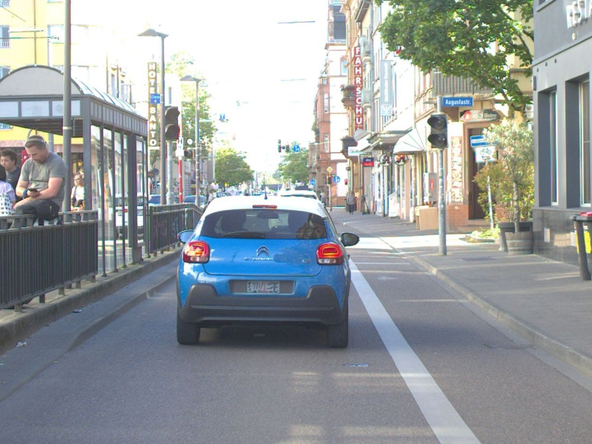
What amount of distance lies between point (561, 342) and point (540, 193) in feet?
77.1

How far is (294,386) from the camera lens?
42.2 feet

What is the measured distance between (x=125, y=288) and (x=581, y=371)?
8549 millimetres

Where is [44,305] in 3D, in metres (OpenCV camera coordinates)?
(-2.52, 0.83, 16.50)

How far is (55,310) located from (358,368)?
4.28 metres

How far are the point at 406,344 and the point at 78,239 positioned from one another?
5116 mm

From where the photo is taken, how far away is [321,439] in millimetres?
10326

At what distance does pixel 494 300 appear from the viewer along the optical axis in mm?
21628

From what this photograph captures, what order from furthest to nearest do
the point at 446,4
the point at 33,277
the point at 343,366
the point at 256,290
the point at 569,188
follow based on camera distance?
the point at 446,4 > the point at 569,188 > the point at 33,277 > the point at 256,290 > the point at 343,366

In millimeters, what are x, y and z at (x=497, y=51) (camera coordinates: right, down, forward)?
(5536, -4653, 45304)

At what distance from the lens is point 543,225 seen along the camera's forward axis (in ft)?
113

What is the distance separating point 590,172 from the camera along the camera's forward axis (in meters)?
30.4

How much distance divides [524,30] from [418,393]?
1398 inches

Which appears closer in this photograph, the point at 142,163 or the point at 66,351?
the point at 66,351

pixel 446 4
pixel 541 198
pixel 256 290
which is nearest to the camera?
pixel 256 290

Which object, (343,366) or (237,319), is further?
(237,319)

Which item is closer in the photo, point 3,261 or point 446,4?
point 3,261

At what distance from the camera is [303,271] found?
15.4 m

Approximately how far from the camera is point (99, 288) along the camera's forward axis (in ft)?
66.4

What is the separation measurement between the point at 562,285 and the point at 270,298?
8531 millimetres

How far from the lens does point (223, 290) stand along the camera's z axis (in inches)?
601

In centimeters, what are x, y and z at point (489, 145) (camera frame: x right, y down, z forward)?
(543, -212, 4621)

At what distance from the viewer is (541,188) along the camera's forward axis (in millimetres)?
39321
